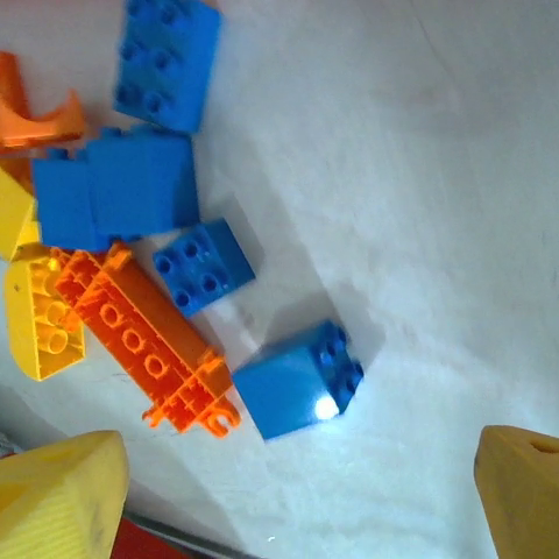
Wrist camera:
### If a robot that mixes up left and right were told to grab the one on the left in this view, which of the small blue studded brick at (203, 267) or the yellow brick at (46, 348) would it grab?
The small blue studded brick

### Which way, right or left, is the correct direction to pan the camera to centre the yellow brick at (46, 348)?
Left

